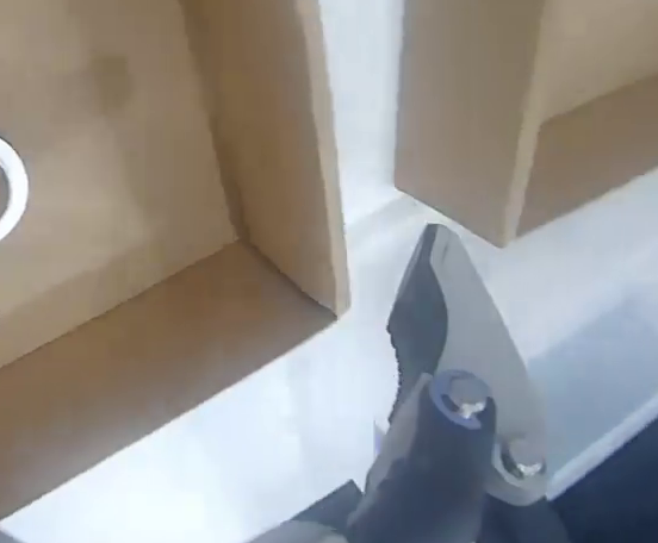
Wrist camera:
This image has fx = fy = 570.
Is pixel 267,309 nearer to the camera than pixel 500,435, or the other way round? That's pixel 500,435.
Measure how far pixel 304,362 and pixel 75,120 are from each other. [inches] ~9 inches
Based on this photo, what's the distance between pixel 300,266 and pixel 54,376, in inches? Best guess: 4 inches.
Can you tell me whether pixel 300,266 or pixel 304,362 is closer to the camera? pixel 300,266
Quick one: depth of pixel 54,376, in inches? It's 9 inches away.
I want to know how far pixel 75,120 is from the camera. [inches] Depth: 8 inches.
If I'm looking through this camera, how far away is pixel 151,85, in inches? It's roughly 8 inches from the lens.
